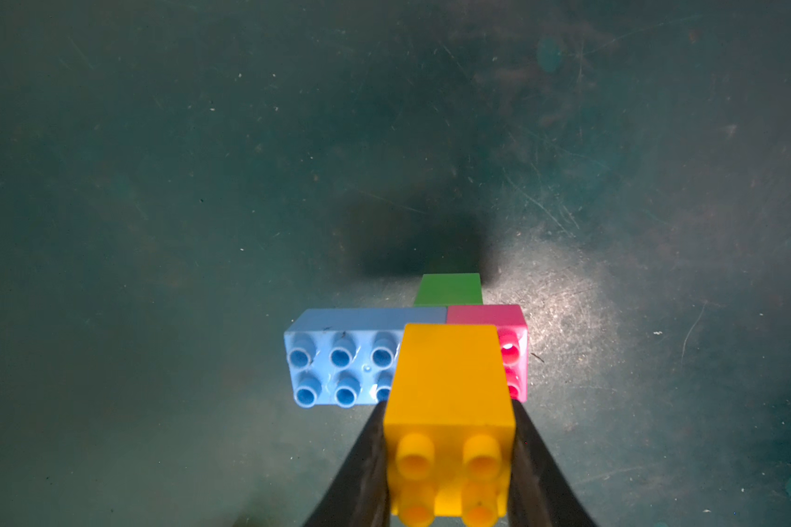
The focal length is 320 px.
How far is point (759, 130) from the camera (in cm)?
15.3
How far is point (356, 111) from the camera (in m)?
0.165
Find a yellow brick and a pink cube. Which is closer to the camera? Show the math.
Yellow brick: at (450, 415), depth ≈ 7.8 cm
Pink cube: at (503, 315), depth ≈ 12.5 cm
Comparison: 7.8 < 12.5
Closer: yellow brick
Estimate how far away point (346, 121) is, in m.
0.166
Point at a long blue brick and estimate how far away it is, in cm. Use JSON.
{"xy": [344, 344], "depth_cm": 12.1}
